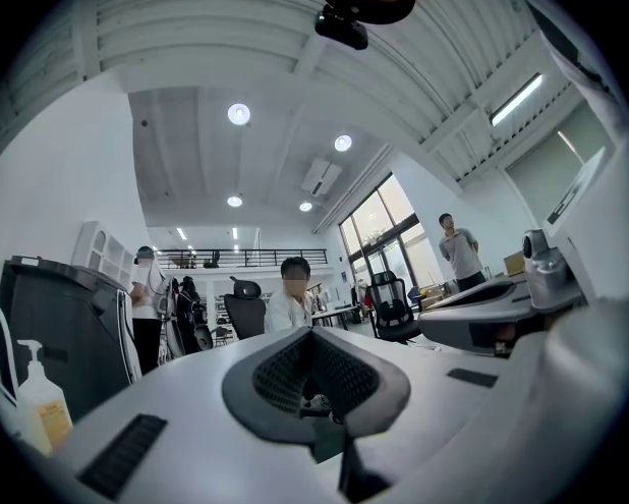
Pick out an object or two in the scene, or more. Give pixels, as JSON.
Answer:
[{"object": "pump bottle", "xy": [39, 404]}]

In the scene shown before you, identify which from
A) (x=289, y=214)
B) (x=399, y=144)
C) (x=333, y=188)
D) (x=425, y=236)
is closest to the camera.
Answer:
(x=399, y=144)

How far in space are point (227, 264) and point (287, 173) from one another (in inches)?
169.74

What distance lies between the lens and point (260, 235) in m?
6.583

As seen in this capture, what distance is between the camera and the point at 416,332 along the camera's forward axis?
4.289ft

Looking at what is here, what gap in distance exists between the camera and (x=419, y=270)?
3.999m

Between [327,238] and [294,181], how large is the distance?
3.160m

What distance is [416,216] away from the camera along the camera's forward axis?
147.21 inches

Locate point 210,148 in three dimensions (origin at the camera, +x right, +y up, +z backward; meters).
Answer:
(-3.263, 3.294, -3.700)

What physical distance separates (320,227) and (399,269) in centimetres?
400.5

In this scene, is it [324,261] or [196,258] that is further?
[324,261]

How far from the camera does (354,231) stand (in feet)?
20.978

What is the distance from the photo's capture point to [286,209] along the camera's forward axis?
22.454 feet

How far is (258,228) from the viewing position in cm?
658.4

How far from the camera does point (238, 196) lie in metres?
5.317

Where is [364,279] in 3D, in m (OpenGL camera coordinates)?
(1.998, -1.090, -5.888)

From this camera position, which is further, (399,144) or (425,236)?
(425,236)

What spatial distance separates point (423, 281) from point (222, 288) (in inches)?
259.10
